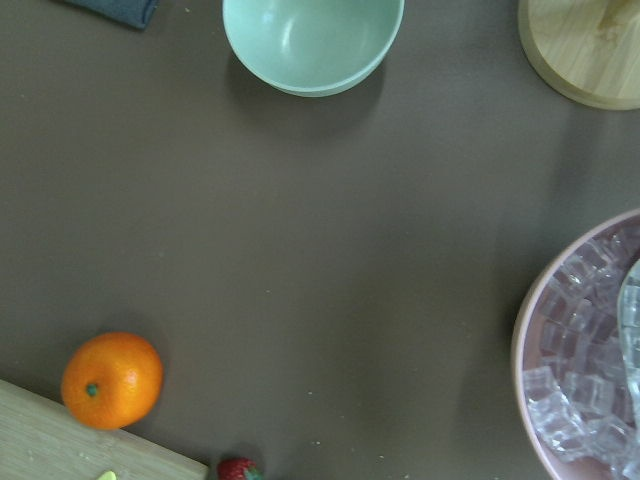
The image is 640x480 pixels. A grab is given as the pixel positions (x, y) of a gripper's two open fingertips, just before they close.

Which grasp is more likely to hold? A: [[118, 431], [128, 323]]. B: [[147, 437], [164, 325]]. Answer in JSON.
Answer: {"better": "A", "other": "slips"}

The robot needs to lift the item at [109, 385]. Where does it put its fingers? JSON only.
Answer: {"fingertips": [[100, 324], [138, 431]]}

